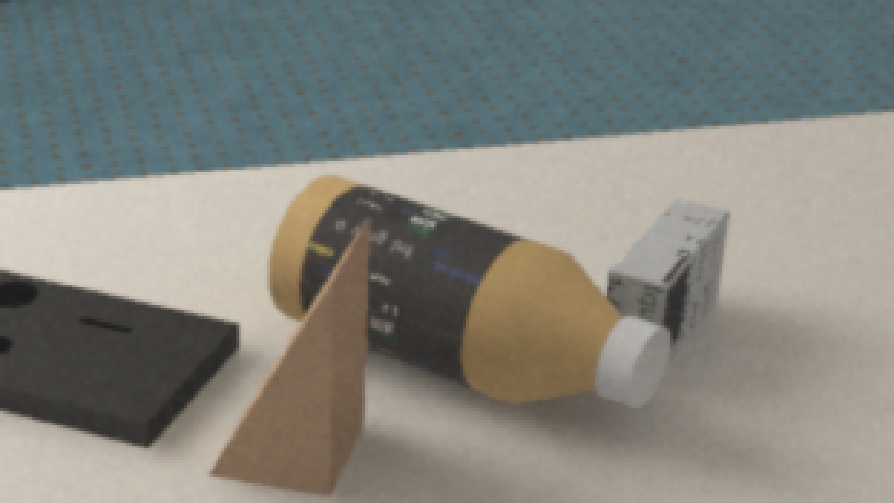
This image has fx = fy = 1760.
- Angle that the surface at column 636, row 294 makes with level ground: 89 deg
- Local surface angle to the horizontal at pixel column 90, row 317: 1 deg
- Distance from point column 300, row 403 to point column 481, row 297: 8 cm
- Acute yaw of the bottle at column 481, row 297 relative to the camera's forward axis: 58 deg
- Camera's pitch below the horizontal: 28 deg
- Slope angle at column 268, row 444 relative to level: 90 deg
